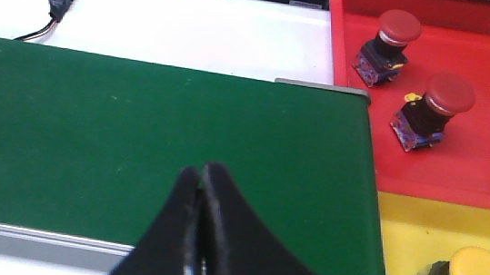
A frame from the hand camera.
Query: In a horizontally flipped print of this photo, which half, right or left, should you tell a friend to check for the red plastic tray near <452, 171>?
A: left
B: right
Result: A
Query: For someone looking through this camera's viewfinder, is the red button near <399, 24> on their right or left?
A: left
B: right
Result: B
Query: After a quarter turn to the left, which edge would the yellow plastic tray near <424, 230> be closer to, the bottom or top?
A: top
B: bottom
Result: A
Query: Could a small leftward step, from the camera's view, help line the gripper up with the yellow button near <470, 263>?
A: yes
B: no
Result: B
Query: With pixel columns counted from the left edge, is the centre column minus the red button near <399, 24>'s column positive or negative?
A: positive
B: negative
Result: B
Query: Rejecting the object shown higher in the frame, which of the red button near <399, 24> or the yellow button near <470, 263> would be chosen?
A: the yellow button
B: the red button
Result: A
